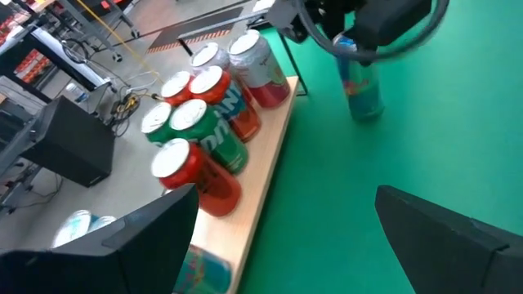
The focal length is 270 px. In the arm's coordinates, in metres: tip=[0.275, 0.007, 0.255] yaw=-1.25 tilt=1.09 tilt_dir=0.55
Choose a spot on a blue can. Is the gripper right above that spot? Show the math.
Blue can: pixel (358, 76)
Where the gripper would land: below the picture
Gap right in the picture: about 0.060 m
Gap up in the picture: about 0.249 m
Picture right, in the arm's axes = (cos(yaw), sin(yaw)) = (cos(-1.25), sin(-1.25)) = (0.315, -0.949)
Picture up, in the arm's axes = (-sin(yaw), cos(yaw)) = (0.949, 0.315)
Move = gap right * picture right + gap up * picture up = 0.060 * (0.315, -0.949) + 0.249 * (0.949, 0.315) = (0.255, 0.021) m
Target = tip + move = (0.275, 0.007) + (0.255, 0.021) = (0.530, 0.028) m
Distance to move = sqrt(0.255^2 + 0.021^2) = 0.256 m
Lined up (within 0.02 m)? 0.256 >= 0.02, so no
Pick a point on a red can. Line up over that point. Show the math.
Red can: pixel (182, 166)
Where the gripper would land: below the picture
Gap right in the picture: about -0.155 m
Gap up in the picture: about 0.124 m
Picture right, in the arm's axes = (cos(yaw), sin(yaw)) = (cos(-1.25), sin(-1.25)) = (0.315, -0.949)
Picture up, in the arm's axes = (-sin(yaw), cos(yaw)) = (0.949, 0.315)
Move = gap right * picture right + gap up * picture up = -0.155 * (0.315, -0.949) + 0.124 * (0.949, 0.315) = (0.069, 0.186) m
Target = tip + move = (0.275, 0.007) + (0.069, 0.186) = (0.344, 0.193) m
Distance to move = sqrt(0.069^2 + 0.186^2) = 0.198 m
Already lined up (within 0.02 m)? 0.198 >= 0.02, so no
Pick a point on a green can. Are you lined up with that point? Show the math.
Green can: pixel (198, 125)
Where the gripper would land: below the picture
Gap right in the picture: about -0.145 m
Gap up in the picture: about 0.186 m
Picture right, in the arm's axes = (cos(yaw), sin(yaw)) = (cos(-1.25), sin(-1.25)) = (0.315, -0.949)
Picture up, in the arm's axes = (-sin(yaw), cos(yaw)) = (0.949, 0.315)
Move = gap right * picture right + gap up * picture up = -0.145 * (0.315, -0.949) + 0.186 * (0.949, 0.315) = (0.131, 0.196) m
Target = tip + move = (0.275, 0.007) + (0.131, 0.196) = (0.406, 0.203) m
Distance to move = sqrt(0.131^2 + 0.196^2) = 0.236 m
Lined up (within 0.02 m)? 0.236 >= 0.02, so no
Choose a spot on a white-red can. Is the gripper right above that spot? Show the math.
White-red can: pixel (255, 64)
Where the gripper would land: below the picture
Gap right in the picture: about -0.072 m
Gap up in the picture: about 0.294 m
Picture right, in the arm's axes = (cos(yaw), sin(yaw)) = (cos(-1.25), sin(-1.25)) = (0.315, -0.949)
Picture up, in the arm's axes = (-sin(yaw), cos(yaw)) = (0.949, 0.315)
Move = gap right * picture right + gap up * picture up = -0.072 * (0.315, -0.949) + 0.294 * (0.949, 0.315) = (0.256, 0.161) m
Target = tip + move = (0.275, 0.007) + (0.256, 0.161) = (0.531, 0.168) m
Distance to move = sqrt(0.256^2 + 0.161^2) = 0.302 m
Lined up (within 0.02 m)? 0.302 >= 0.02, so no
